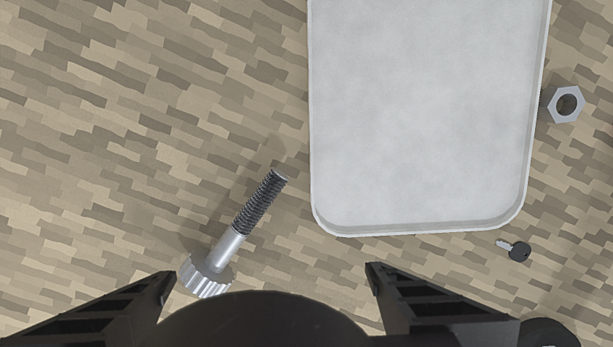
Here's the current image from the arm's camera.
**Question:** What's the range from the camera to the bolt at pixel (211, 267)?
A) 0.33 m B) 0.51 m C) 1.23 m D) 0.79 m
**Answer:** A)

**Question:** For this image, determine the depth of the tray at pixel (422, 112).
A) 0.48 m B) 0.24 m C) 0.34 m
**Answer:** C)

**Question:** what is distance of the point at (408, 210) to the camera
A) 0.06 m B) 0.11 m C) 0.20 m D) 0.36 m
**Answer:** D)

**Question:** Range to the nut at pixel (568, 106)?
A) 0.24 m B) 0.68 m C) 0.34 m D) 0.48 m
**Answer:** C)

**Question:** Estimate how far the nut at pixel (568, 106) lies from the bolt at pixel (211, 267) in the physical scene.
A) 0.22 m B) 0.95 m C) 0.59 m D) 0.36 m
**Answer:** D)

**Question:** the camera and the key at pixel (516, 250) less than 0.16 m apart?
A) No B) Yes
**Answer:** A)

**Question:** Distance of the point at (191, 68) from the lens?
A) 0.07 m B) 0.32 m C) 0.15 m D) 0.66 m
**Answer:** B)

